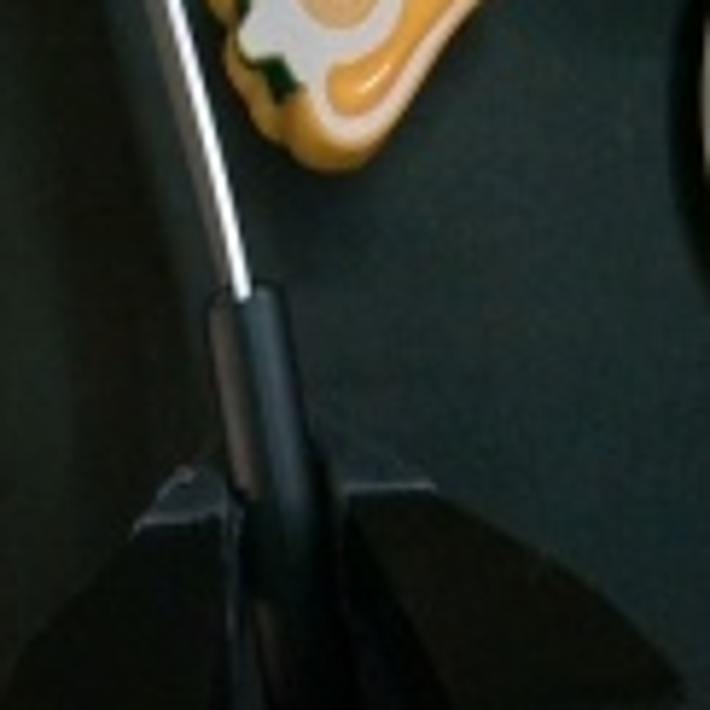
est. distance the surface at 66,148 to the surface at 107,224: 14 mm
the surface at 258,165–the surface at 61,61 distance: 44 mm
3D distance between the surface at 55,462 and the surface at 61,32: 67 mm
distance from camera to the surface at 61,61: 184 mm
